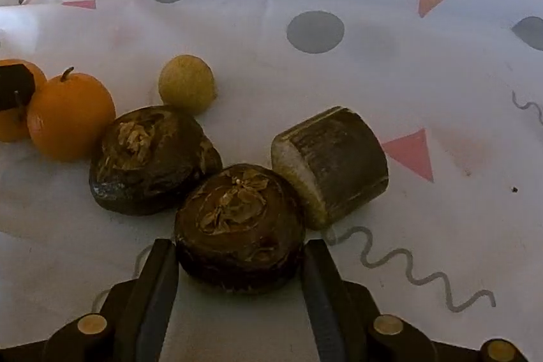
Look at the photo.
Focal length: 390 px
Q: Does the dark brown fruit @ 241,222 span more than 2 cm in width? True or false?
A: true
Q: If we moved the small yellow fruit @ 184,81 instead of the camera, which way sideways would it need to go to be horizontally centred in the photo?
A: right
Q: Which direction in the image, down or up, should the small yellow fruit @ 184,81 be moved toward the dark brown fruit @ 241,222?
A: down
